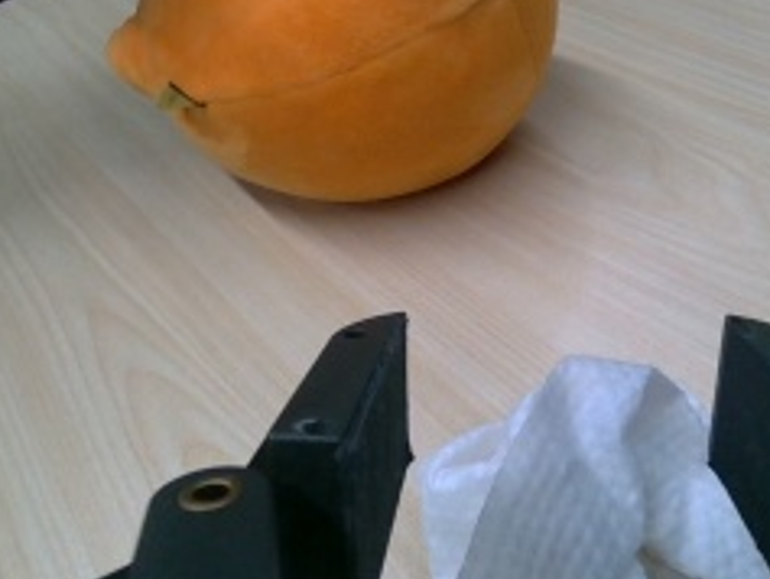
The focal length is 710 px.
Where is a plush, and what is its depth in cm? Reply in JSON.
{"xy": [339, 47], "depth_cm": 20.3}
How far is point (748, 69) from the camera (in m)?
0.276
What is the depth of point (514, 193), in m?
0.255
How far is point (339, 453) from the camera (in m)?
0.072
